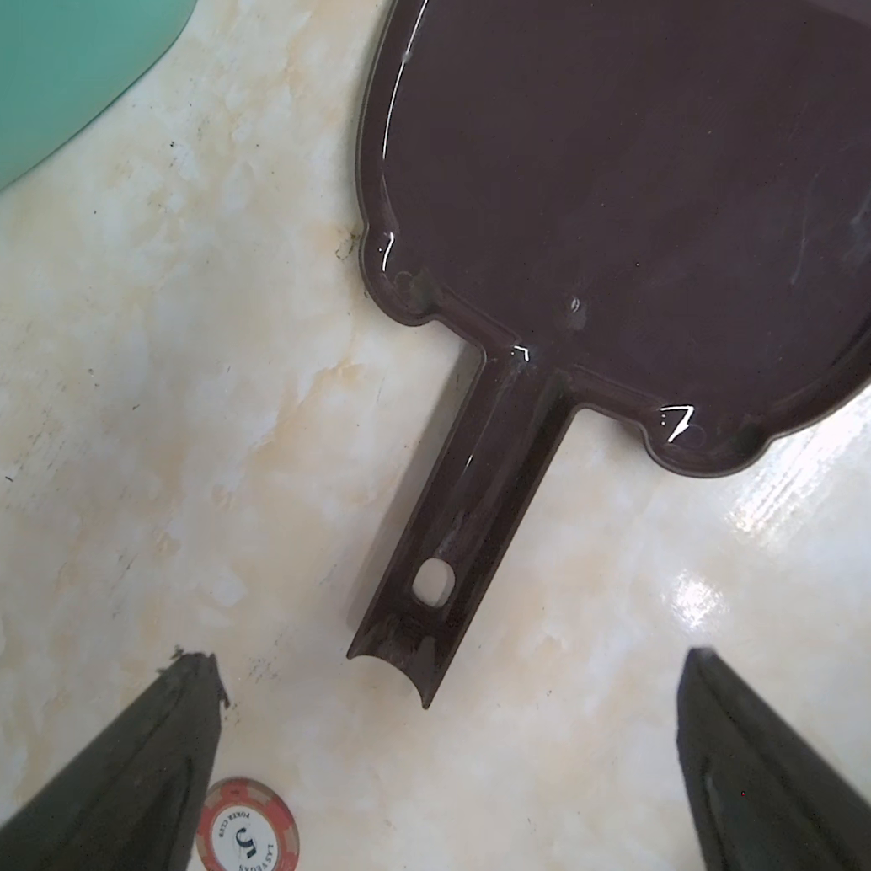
Prompt: If the photo were rotated 180 degrees, which side of the dark brown dustpan near (702, 108) would the red-and-white poker chip near (248, 845) be on, right or left?
Response: right

Prompt: If a caption for this image read 'the dark brown dustpan near (702, 108) is on the left, the red-and-white poker chip near (248, 845) is on the right', would the caption contain an error?
Response: yes

